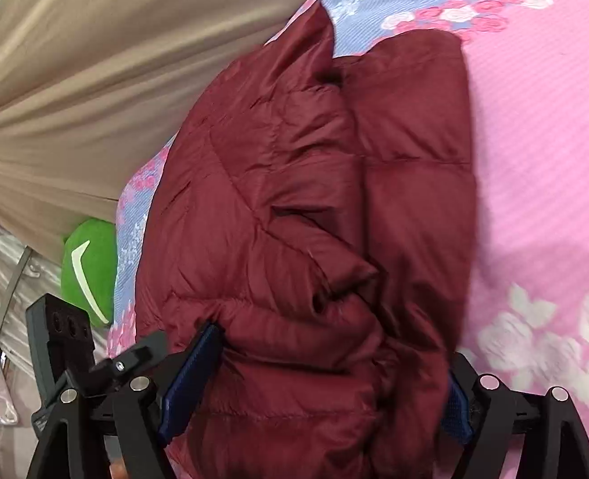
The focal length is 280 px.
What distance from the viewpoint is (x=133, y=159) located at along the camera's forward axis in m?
0.62

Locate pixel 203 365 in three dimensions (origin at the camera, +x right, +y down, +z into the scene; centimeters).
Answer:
(-3.5, 4.8, 9.5)

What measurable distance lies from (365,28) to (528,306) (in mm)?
347

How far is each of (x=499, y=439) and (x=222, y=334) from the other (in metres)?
0.11

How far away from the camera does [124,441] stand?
47 mm

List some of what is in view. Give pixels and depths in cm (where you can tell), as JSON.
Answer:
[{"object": "green cushion", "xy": [92, 262], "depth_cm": 72.1}, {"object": "beige curtain", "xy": [87, 64]}]

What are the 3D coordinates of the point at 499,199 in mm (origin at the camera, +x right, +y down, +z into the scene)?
(102, -21, 110)

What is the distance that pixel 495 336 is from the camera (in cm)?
8.4

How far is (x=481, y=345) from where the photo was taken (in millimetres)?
87

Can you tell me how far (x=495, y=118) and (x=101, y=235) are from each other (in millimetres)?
977

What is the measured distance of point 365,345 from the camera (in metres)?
0.09

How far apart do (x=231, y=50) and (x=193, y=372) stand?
1.901ft

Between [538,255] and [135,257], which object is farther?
[135,257]

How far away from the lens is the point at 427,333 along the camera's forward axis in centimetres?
8.7

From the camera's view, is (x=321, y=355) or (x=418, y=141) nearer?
(x=321, y=355)

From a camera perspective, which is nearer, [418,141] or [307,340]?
[307,340]

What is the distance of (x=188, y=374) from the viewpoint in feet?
0.27

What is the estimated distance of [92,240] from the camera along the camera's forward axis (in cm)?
73.2
